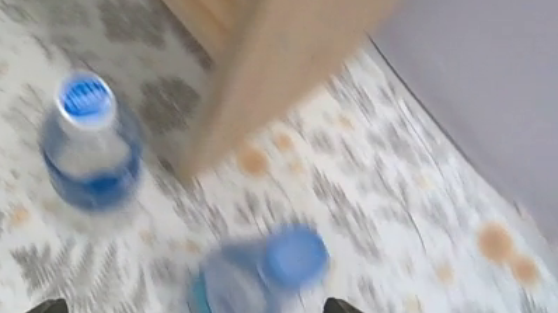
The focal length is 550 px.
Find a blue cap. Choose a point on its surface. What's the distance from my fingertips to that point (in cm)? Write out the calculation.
Where the fingertips would meet: pixel (194, 311), depth ≈ 14.9 cm
Blue cap: pixel (297, 256), depth ≈ 27.5 cm
Forward = object depth - fingertip depth = 27.5 - 14.9 = 12.6 cm
Right of the fingertips ≈ 5.0 cm
Down from the fingertips ≈ -1.1 cm
Straight-line distance = √(forward² + right² + down²) = √(12.6² + 5.0² + (-1.1)²) = 13.6 cm
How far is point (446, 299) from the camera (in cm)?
52.5
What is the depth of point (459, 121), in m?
0.558
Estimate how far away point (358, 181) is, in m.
0.538
